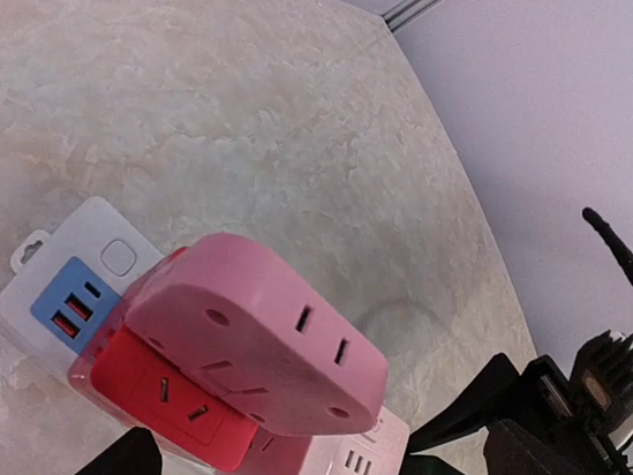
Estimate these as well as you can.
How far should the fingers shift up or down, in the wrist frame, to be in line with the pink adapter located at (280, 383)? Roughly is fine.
From the hand camera's perspective, the pink adapter located at (280, 383) is offset from the gripper centerline by 10 millimetres up.
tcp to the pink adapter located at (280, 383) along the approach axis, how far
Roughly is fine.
Moving straight along its axis, the tool tip reaches the level of the pink adapter located at (280, 383) after 14 millimetres.
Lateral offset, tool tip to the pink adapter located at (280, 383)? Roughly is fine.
The lateral move that lines the hand up with the pink adapter located at (280, 383) is 10 millimetres to the left.
